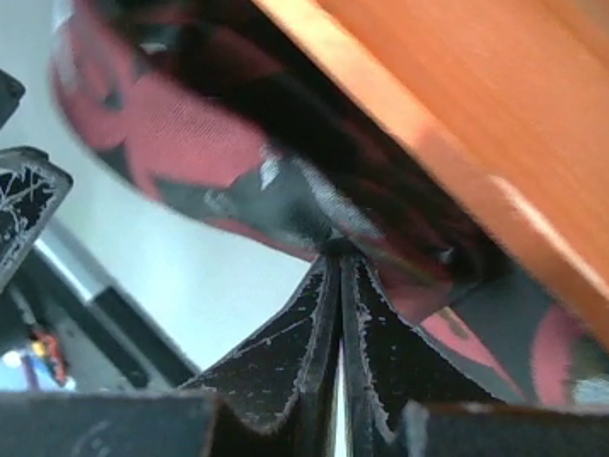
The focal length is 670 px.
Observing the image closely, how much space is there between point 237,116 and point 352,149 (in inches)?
0.89

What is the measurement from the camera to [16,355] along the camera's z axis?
42.8 cm

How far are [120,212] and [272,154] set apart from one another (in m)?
0.16

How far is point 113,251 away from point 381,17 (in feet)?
0.76

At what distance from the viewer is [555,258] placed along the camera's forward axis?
0.07m

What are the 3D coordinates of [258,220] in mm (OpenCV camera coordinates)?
(-9, -2, 133)

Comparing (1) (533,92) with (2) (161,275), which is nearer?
(1) (533,92)

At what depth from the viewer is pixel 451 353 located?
6.38 inches

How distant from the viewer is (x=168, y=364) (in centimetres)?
33.3

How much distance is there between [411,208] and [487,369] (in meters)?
0.05

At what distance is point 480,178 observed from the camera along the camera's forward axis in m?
0.08

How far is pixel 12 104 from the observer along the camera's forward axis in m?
0.21

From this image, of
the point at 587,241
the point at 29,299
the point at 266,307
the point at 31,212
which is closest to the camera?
the point at 587,241

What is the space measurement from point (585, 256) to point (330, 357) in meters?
0.04

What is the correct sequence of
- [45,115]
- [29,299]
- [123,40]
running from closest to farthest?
[123,40] < [45,115] < [29,299]

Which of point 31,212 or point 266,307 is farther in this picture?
point 266,307

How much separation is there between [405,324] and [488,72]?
41 millimetres

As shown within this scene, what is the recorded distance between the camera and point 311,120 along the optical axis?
0.13 metres

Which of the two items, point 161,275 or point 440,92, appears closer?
point 440,92

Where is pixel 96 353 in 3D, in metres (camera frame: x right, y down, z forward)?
(-0.103, 0.062, 0.348)

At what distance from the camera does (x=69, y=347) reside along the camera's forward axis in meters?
0.37

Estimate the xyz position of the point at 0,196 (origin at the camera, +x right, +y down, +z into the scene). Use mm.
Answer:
(-61, -7, 140)

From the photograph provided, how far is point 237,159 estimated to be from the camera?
12.6 cm
